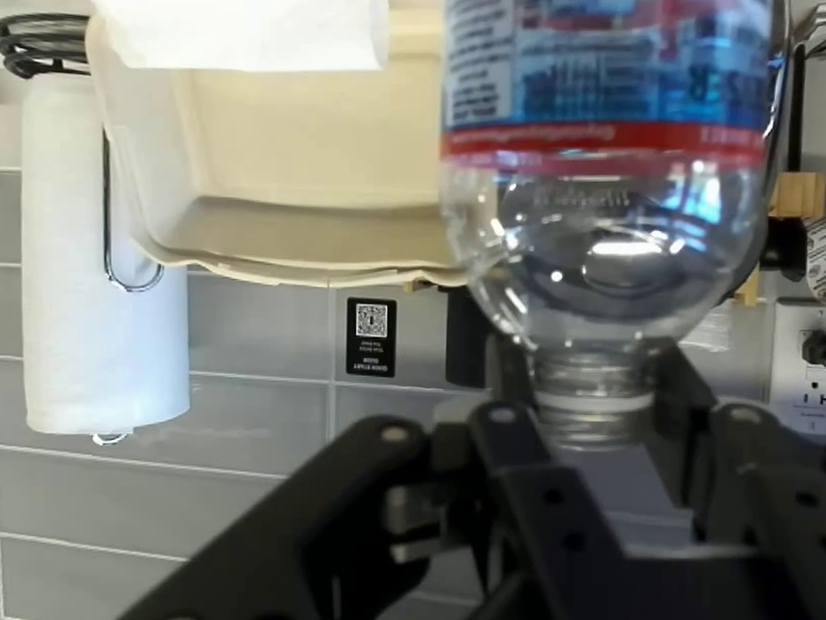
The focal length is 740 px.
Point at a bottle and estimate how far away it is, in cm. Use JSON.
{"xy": [604, 83], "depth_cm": 12.4}
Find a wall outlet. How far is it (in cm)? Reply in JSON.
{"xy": [810, 390], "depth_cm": 61.6}
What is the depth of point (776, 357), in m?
0.621
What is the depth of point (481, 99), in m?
0.136
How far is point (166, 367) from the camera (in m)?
0.624
